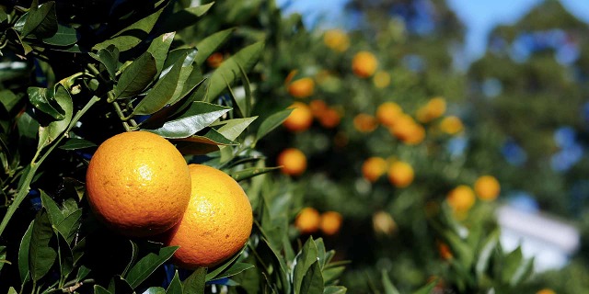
Is the orange at x=138, y=184's width under 0.1 meters?
(A) No (B) Yes
=> B
If you stretched a string from the orange at x=138, y=184 straight to the green leaf at x=191, y=120, how long would it be?
(A) 0.05 meters (B) 0.08 meters (C) 0.03 meters (D) 0.13 meters
=> B
Camera distance of the orange at x=138, y=184?
(A) 0.44 meters (B) 0.65 meters
=> B
